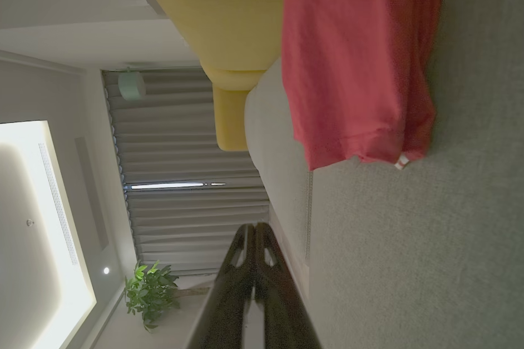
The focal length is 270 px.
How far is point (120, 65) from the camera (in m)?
3.05
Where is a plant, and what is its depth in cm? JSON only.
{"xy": [151, 287], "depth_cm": 332.2}
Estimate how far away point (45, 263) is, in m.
2.82
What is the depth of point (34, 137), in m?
2.67
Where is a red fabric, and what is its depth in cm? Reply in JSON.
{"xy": [359, 30], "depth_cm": 15.4}
